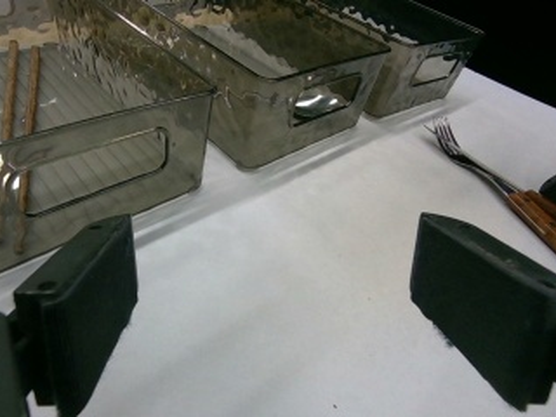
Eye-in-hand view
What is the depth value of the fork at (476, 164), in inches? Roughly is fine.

Approx. 14 inches.

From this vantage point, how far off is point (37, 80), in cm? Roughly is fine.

Approx. 31 centimeters.

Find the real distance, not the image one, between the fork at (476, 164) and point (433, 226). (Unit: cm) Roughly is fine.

Approx. 31 centimeters.

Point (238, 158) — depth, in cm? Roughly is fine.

Approx. 29 centimeters.

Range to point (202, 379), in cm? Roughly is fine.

Approx. 17 centimeters.

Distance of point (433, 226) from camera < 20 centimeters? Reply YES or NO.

YES.

